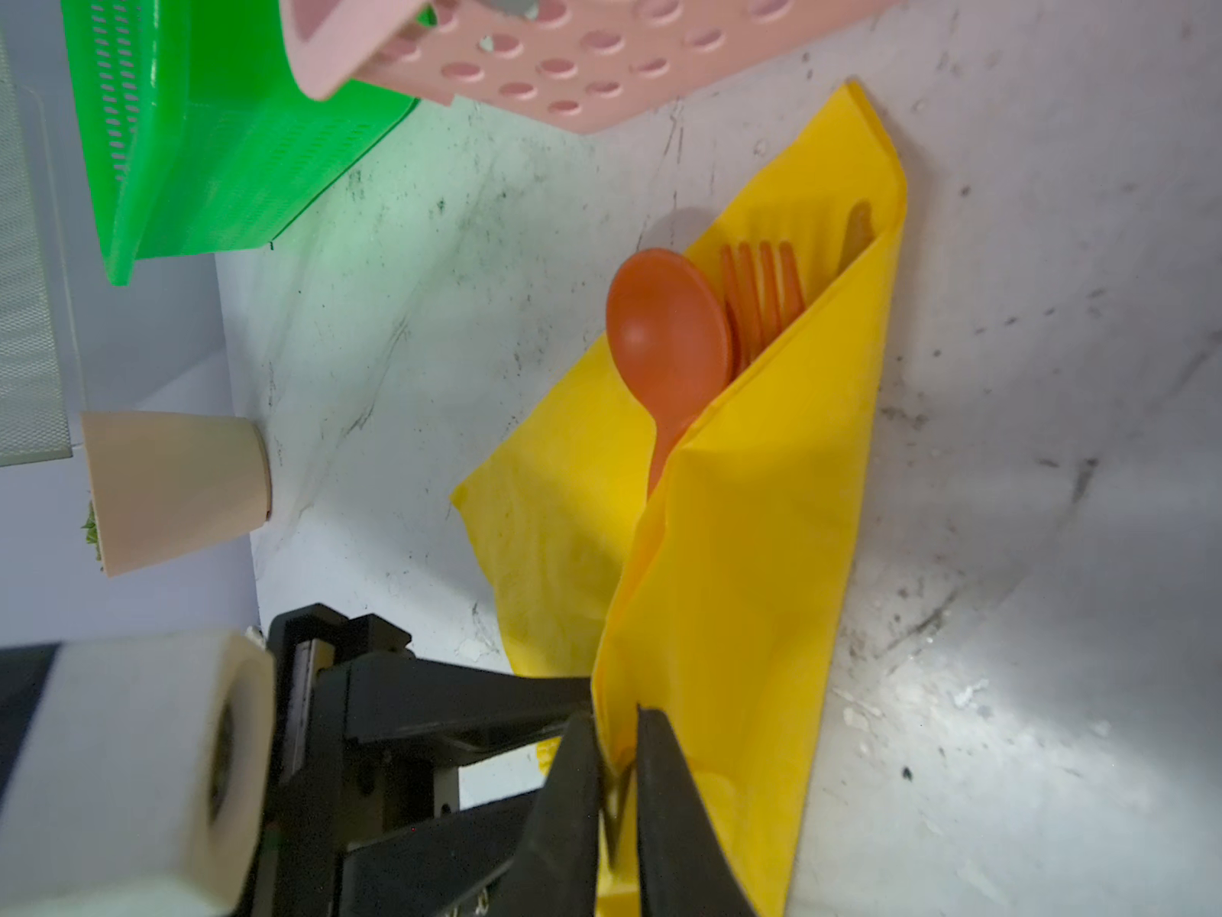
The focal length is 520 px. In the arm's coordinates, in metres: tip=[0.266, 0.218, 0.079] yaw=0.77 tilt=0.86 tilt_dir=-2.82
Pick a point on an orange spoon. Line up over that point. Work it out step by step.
Orange spoon: pixel (667, 329)
Where the gripper would land: (773, 622)
Error right in the image ≈ -0.021 m
Error up in the image ≈ 0.072 m
Image right, in the arm's axes = (cos(yaw), sin(yaw)) = (cos(0.77), sin(0.77)) = (0.718, 0.696)
Image up, in the arm's axes = (-sin(yaw), cos(yaw)) = (-0.696, 0.718)
Move = error right × image right + error up × image up = -0.021 × (0.718, 0.696) + 0.072 × (-0.696, 0.718) = (-0.065, 0.037) m
New position = tip + move = (0.266, 0.218) + (-0.065, 0.037) = (0.201, 0.255) m
Length of the move = √((-0.065)² + 0.037²) = 0.075 m
Already lined up (within 0.02 m)? 0.075 ≥ 0.02, so no
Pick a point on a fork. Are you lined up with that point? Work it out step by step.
Fork: pixel (764, 310)
Where the gripper would land: (773, 622)
Error right in the image ≈ 0.000 m
Error up in the image ≈ 0.075 m
Image right, in the arm's axes = (cos(yaw), sin(yaw)) = (cos(0.77), sin(0.77)) = (0.718, 0.696)
Image up, in the arm's axes = (-sin(yaw), cos(yaw)) = (-0.696, 0.718)
Move = error right × image right + error up × image up = 0.000 × (0.718, 0.696) + 0.075 × (-0.696, 0.718) = (-0.052, 0.054) m
New position = tip + move = (0.266, 0.218) + (-0.052, 0.054) = (0.214, 0.272) m
Length of the move = √((-0.052)² + 0.054²) = 0.075 m
Lined up (within 0.02 m)? 0.075 ≥ 0.02, so no
